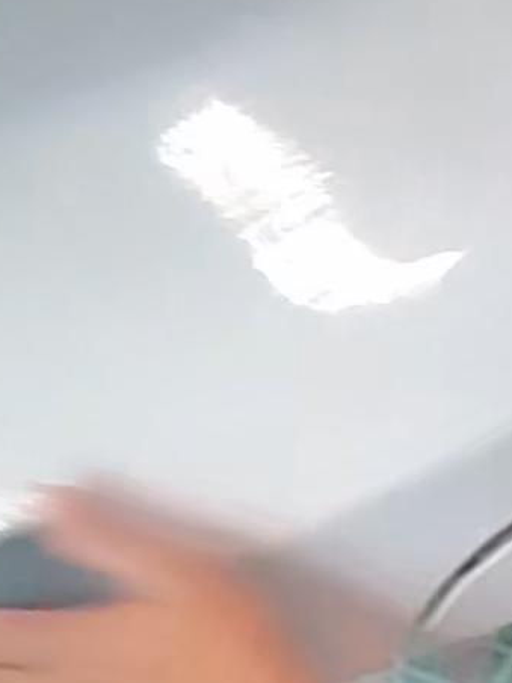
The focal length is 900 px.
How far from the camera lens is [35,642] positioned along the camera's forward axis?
14.52 inches

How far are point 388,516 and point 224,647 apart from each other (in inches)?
3.90

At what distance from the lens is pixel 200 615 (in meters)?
0.36

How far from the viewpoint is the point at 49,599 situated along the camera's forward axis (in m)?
0.38

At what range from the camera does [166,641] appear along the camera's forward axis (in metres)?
0.36

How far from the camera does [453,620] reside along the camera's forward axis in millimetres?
416

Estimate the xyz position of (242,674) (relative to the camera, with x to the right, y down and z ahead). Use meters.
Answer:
(-0.006, 0.122, 0.350)

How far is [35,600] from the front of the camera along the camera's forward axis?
0.38m

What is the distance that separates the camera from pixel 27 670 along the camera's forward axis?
0.37 m

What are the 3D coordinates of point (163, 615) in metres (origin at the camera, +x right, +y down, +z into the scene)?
(-0.036, 0.105, 0.359)

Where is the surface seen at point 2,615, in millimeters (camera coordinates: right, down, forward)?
(-104, 111, 375)

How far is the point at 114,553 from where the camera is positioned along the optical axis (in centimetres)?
37.1

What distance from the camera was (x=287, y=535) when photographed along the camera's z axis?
0.41 metres

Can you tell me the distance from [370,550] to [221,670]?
0.303 ft
